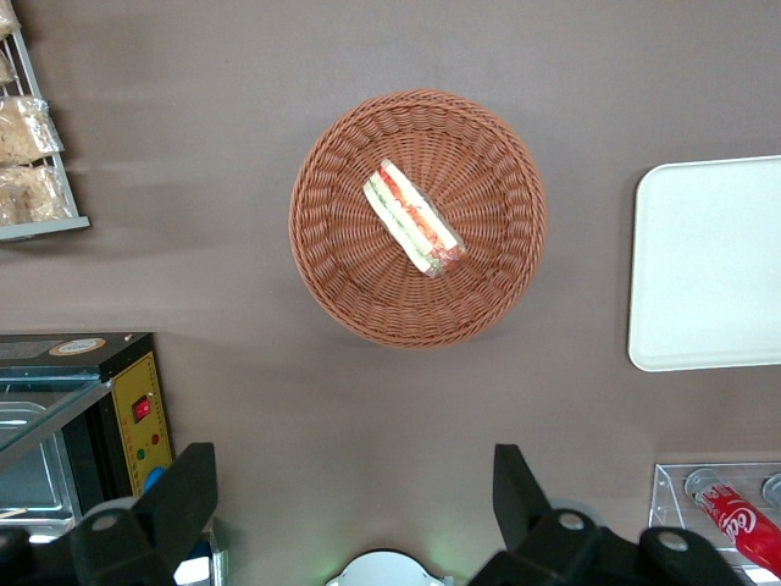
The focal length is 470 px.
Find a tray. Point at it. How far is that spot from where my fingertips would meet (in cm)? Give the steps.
Where the fingertips would meet: pixel (358, 451), depth ≈ 16.3 cm
Tray: pixel (705, 274), depth ≈ 59.5 cm
Ahead = object depth - fingertip depth = 59.5 - 16.3 = 43.2 cm
Right of the fingertips ≈ 40.7 cm
Down from the fingertips ≈ -8.4 cm
Total distance = √(ahead² + right² + down²) = √(43.2² + 40.7² + (-8.4)²) = 59.9 cm
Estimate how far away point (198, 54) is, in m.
0.554
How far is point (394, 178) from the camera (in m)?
0.527
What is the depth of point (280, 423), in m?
0.677
